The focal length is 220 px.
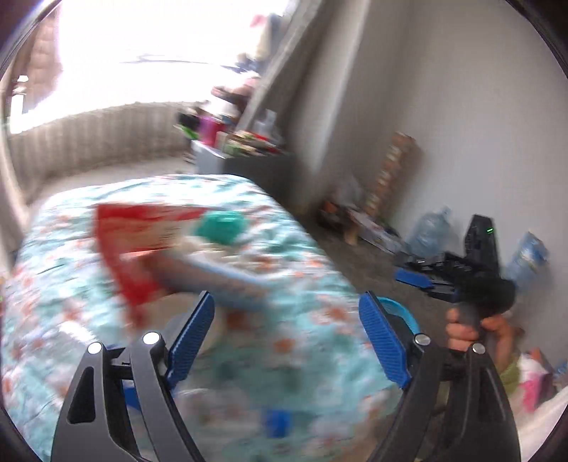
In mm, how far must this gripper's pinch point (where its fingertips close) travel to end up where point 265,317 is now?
147

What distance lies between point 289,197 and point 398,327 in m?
1.548

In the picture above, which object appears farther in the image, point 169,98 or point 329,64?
point 169,98

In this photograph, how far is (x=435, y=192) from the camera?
51.56 inches

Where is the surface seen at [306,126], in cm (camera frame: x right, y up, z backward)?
(14.9, 77.9, -135.3)

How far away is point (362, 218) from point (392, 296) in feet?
2.046

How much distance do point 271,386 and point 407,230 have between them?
1701 millimetres

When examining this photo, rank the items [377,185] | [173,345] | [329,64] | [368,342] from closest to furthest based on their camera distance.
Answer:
[173,345] < [368,342] < [329,64] < [377,185]

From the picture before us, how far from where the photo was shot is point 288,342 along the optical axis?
0.242m

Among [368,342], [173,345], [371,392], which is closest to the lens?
[173,345]

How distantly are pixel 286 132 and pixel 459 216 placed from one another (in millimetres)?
1421

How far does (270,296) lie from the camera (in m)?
0.289

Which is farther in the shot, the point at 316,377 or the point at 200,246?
the point at 200,246

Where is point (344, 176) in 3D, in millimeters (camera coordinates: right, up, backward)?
(466, 492, -1592)

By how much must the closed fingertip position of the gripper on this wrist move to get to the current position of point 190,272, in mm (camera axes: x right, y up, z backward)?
(-96, 2, -76)

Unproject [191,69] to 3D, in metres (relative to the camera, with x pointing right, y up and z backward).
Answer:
(-0.904, 1.657, -1.499)

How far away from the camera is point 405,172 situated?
144.9 centimetres

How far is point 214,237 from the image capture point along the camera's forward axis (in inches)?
12.62

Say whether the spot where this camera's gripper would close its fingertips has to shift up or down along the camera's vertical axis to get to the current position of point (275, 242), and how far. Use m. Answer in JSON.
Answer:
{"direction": "up", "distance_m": 0.031}

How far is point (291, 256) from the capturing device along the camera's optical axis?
0.362 metres

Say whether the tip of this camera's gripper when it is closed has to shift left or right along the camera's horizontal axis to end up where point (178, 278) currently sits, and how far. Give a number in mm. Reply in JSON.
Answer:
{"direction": "left", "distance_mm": 108}

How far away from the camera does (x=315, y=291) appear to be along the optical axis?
310mm

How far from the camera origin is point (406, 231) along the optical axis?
1560 mm

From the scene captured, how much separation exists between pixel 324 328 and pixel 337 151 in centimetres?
136.4

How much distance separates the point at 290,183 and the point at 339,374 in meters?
1.398

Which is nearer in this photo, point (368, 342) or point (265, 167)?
point (368, 342)

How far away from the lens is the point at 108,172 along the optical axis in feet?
4.691
